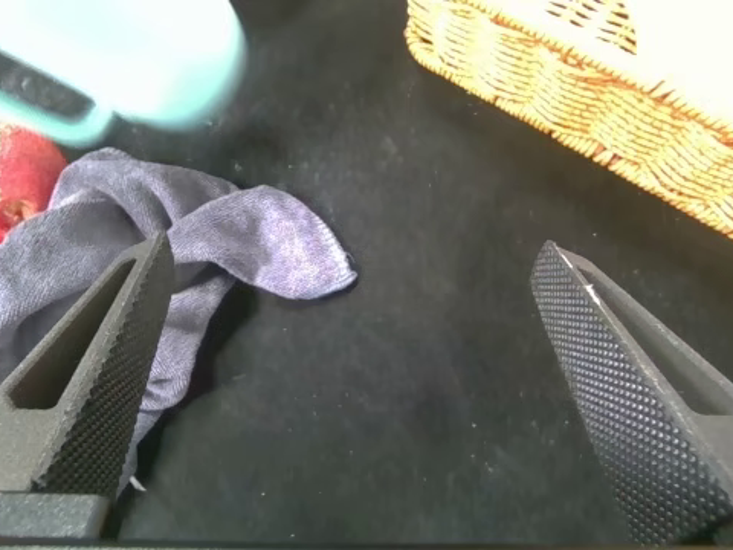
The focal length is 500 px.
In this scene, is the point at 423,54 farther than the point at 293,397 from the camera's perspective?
Yes

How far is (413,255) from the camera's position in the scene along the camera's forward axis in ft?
0.830

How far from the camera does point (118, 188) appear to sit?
0.799ft

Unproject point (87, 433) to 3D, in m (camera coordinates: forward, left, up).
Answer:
(0.074, 0.044, -0.025)

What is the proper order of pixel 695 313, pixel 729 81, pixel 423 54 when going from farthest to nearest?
pixel 423 54, pixel 695 313, pixel 729 81

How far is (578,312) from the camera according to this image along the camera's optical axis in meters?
0.107

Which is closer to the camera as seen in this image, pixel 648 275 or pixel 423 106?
pixel 648 275

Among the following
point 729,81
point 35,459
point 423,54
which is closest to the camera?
point 35,459

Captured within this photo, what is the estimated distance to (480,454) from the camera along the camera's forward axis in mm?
227

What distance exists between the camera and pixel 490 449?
0.226 meters

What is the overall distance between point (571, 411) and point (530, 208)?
95 mm

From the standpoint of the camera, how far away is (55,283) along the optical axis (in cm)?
21.3

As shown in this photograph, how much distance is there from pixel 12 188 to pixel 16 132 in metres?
0.033

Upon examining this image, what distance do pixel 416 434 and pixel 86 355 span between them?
0.582 ft

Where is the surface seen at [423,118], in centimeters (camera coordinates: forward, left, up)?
(26.9, -3.0, 8.3)

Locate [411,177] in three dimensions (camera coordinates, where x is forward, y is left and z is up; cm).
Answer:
(26.2, -2.3, 5.0)

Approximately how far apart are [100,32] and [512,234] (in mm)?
200

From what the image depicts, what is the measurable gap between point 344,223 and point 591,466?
15.8 centimetres

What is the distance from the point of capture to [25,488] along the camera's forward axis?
60mm

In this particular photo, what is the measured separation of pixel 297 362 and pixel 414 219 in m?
0.094

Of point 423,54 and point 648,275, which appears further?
point 423,54

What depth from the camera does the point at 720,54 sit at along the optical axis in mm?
199

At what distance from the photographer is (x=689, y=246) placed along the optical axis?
233 mm
